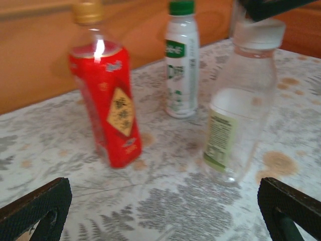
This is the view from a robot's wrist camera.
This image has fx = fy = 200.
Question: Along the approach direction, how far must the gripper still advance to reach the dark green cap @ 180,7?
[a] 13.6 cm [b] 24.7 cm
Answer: b

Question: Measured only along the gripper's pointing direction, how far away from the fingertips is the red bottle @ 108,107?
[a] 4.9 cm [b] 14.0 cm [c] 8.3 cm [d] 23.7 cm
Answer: b

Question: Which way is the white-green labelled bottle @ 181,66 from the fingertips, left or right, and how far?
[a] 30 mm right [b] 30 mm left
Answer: a

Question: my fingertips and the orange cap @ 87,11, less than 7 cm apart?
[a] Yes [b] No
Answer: b

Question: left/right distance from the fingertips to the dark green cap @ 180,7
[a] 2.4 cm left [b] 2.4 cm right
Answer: b

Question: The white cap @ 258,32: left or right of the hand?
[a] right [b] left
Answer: a

